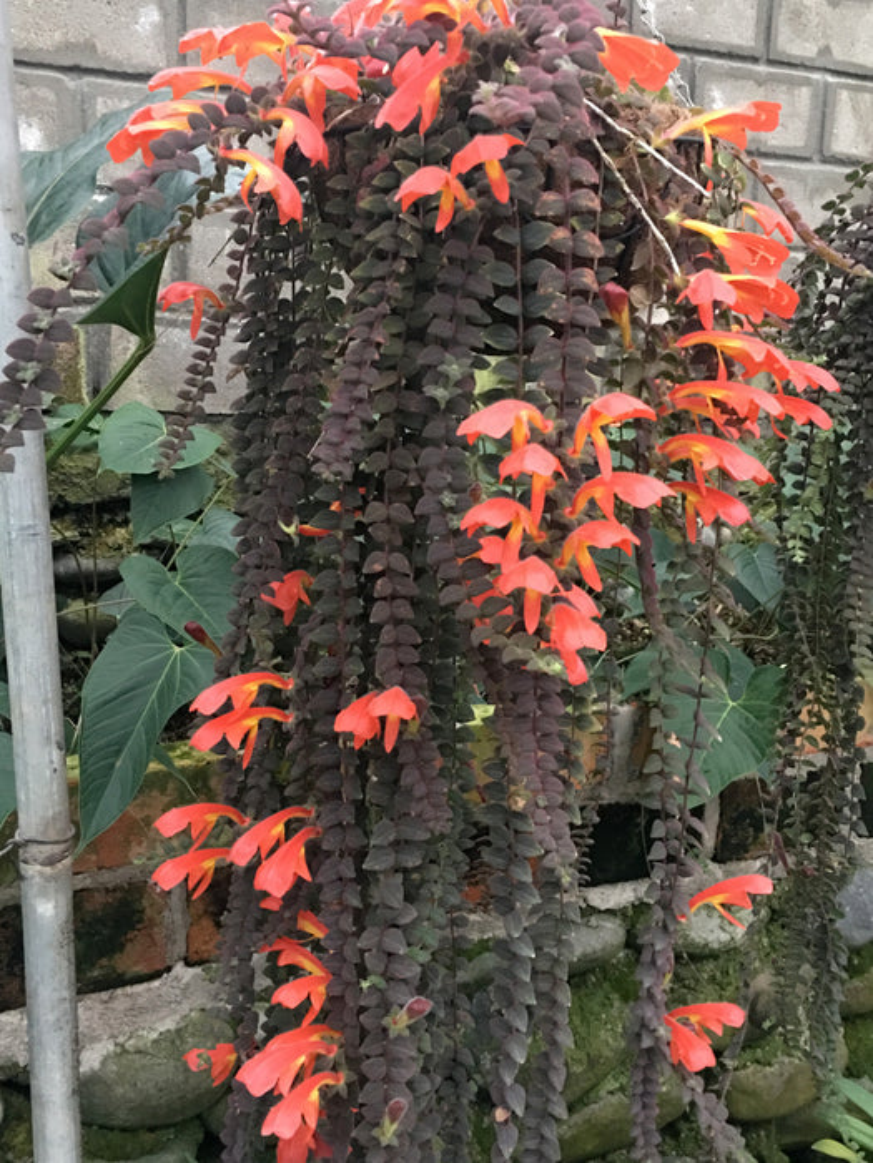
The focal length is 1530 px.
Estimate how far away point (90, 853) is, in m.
1.343
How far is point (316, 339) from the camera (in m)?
1.013
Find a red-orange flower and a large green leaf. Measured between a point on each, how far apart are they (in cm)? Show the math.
Red-orange flower: at (729, 122), depth: about 100.5 cm
Large green leaf: at (130, 711), depth: about 125.0 cm
Gap in the image plane: about 60.2 cm
Depth gap = 125.0 - 100.5 = 24.5 cm
Straight-line distance = sqrt(gap in the image plane^2 + depth gap^2) = sqrt(60.2^2 + 24.5^2) = 65.0 cm
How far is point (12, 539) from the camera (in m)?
1.129
